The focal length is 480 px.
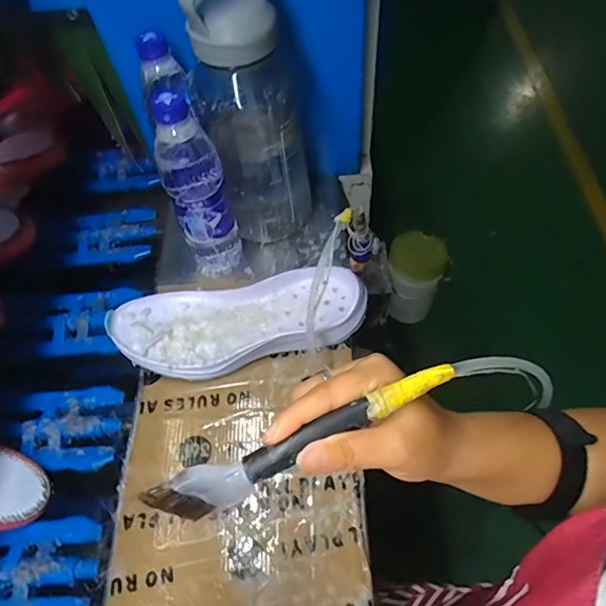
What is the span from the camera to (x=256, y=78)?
471mm

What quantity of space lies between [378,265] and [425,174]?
13.7cm

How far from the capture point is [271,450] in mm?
254

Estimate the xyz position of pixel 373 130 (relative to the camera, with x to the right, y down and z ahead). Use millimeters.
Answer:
(98, -241, 665)

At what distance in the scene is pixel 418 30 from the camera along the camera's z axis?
54.1 centimetres

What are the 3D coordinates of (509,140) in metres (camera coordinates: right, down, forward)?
(0.226, -0.178, 0.521)

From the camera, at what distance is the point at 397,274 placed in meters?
0.681

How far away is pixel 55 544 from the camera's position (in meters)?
0.488

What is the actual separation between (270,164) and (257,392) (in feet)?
0.852

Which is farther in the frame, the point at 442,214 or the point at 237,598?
the point at 442,214

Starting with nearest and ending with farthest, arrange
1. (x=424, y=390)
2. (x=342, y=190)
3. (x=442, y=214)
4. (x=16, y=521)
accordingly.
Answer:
(x=424, y=390) < (x=16, y=521) < (x=442, y=214) < (x=342, y=190)

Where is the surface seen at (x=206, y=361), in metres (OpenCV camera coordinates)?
(-0.103, 0.062, 0.510)

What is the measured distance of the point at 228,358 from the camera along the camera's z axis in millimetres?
510

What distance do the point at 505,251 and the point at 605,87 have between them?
0.234 m

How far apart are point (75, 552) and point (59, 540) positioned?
0.027m

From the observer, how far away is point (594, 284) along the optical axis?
0.537 metres

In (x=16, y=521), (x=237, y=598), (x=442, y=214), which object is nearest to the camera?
(x=237, y=598)

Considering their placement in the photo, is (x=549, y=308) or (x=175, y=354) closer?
(x=175, y=354)

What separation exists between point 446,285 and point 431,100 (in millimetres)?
312

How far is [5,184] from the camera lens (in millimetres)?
672

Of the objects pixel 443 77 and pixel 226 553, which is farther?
pixel 443 77

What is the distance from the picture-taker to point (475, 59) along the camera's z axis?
1.665 ft

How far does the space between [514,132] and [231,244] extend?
1.147ft
